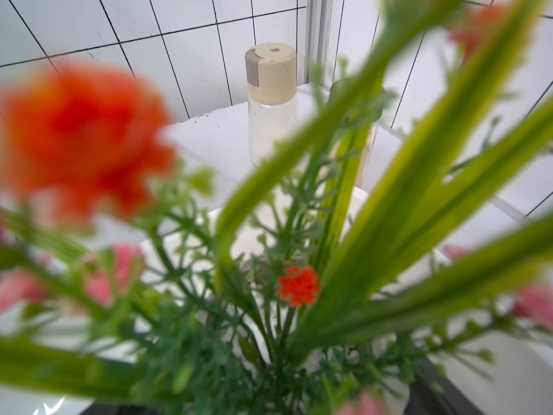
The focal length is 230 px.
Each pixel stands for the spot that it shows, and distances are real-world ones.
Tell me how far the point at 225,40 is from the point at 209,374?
0.42m

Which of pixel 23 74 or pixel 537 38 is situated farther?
pixel 23 74

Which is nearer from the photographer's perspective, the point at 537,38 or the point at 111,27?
the point at 537,38

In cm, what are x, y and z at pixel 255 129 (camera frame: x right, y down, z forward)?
(-2.2, -7.8, 24.9)

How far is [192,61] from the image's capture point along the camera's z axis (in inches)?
14.27

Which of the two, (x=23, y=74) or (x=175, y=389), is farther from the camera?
(x=23, y=74)

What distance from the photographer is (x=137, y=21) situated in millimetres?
309

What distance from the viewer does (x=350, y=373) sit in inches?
3.11

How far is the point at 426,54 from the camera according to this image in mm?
272

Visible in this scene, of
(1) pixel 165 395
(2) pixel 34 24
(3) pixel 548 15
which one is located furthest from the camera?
(2) pixel 34 24

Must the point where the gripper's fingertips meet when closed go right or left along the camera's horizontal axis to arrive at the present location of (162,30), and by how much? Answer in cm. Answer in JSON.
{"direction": "left", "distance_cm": 16.0}

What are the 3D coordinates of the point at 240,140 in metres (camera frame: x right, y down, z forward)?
(-0.051, -0.087, 0.329)

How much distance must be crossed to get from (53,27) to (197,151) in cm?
20.4

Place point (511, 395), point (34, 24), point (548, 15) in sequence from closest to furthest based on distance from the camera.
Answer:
point (511, 395), point (548, 15), point (34, 24)

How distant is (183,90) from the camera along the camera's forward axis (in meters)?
0.38

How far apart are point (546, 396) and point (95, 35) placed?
20.75 inches

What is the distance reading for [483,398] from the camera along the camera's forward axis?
14.0 cm

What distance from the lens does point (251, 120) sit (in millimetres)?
249

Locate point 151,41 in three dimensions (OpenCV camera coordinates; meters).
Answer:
(-0.172, -0.214, 0.326)

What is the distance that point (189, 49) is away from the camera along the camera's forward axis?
13.83 inches

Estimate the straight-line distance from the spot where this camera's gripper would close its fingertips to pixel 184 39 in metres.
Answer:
0.40

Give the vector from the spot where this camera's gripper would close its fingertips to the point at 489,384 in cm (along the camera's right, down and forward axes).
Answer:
(13.3, 5.5, 4.9)

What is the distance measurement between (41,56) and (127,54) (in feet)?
0.30

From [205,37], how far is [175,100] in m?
0.10

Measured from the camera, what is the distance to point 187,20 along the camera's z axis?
331mm

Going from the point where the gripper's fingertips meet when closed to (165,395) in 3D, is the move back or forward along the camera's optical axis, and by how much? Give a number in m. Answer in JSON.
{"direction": "back", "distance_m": 0.041}

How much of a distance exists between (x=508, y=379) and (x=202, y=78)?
46.7 centimetres
